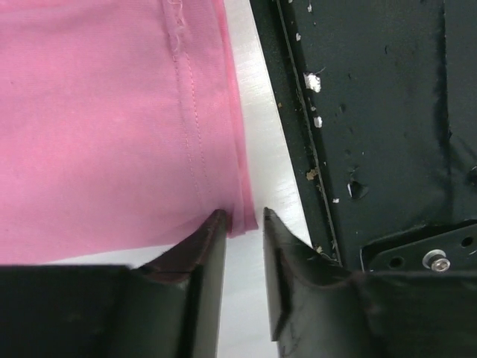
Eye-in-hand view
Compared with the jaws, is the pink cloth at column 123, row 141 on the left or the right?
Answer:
Left.
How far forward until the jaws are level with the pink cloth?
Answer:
About 2.7 cm.
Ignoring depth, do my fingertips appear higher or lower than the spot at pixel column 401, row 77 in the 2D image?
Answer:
Lower.
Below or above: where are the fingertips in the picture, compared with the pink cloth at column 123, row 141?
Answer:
Below.
